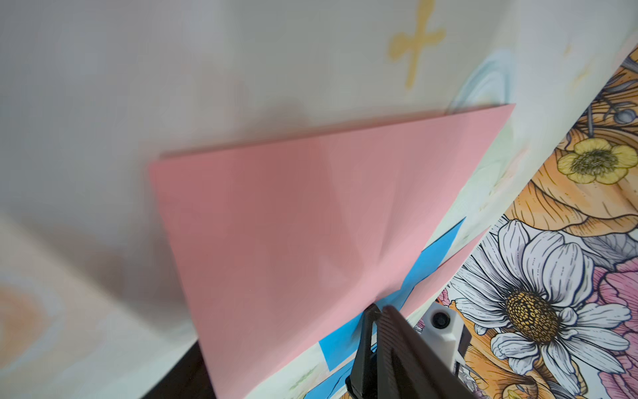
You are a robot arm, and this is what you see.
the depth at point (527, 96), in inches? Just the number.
4.9

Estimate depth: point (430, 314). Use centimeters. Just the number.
29.4

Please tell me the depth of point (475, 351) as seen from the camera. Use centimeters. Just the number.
57.6

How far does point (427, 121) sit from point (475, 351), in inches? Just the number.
29.4

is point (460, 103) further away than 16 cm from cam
No

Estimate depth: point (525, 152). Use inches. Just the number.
7.6

